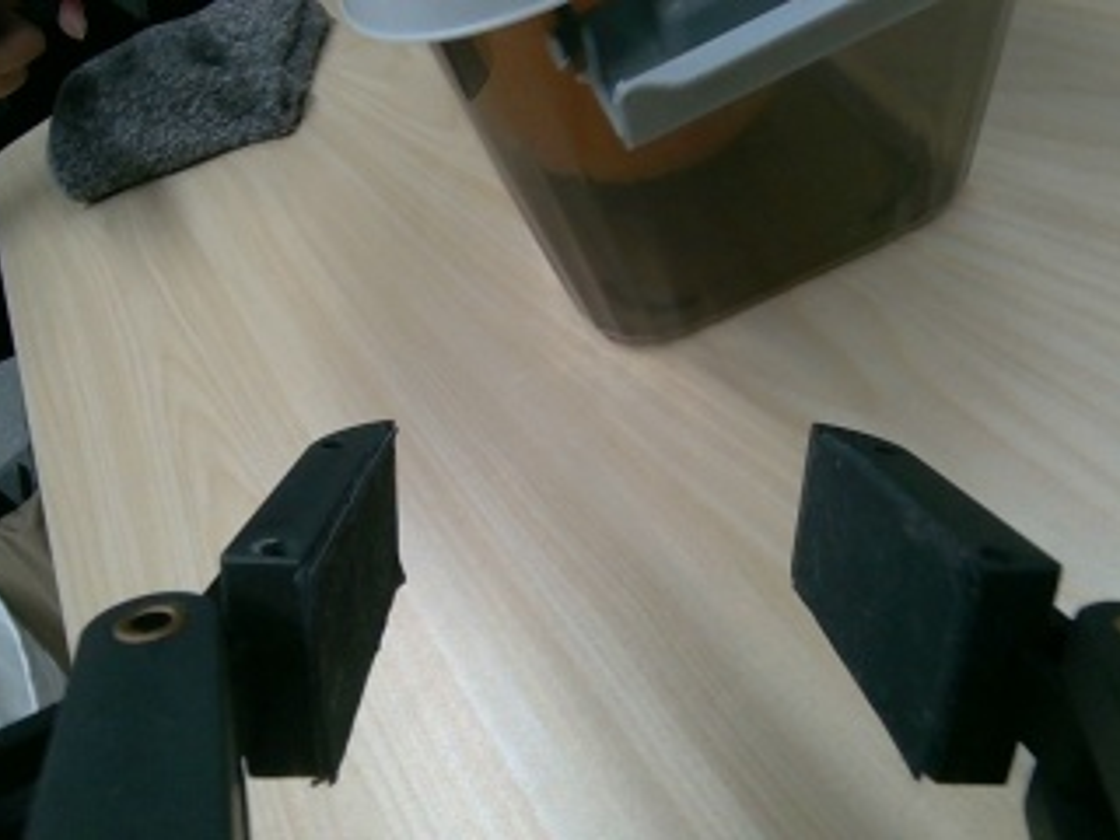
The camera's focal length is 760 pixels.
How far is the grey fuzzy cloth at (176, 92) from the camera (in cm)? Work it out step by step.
True span ~ 16.4 cm
Opposite edges: (49, 137), (320, 43)
Apparent span = sqrt((320 - 49)**2 + (137 - 43)**2) = 287 px
Depth = focal length * true span / apparent span = 760 * 16.4 / 287 = 43.4 cm
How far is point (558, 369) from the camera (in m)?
0.249
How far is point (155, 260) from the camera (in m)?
0.385
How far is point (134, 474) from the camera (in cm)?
29.6
